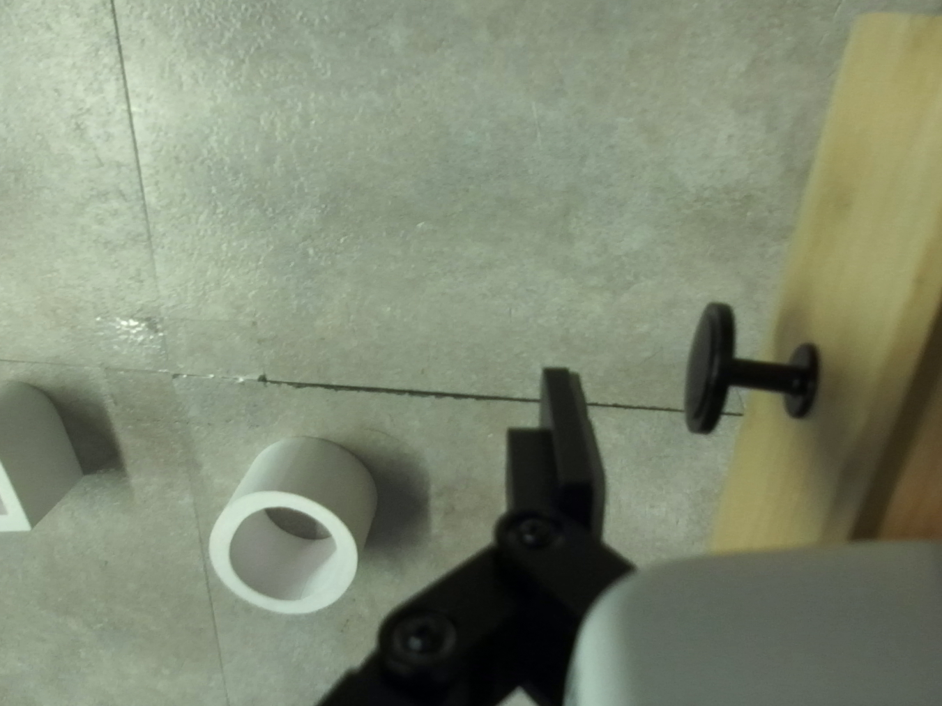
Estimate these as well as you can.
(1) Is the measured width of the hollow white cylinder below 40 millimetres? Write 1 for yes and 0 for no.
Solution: 0
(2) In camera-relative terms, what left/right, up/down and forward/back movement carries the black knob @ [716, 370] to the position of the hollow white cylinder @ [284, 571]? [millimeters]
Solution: Left: 139 millimetres, then down: 90 millimetres, then forward: 176 millimetres.
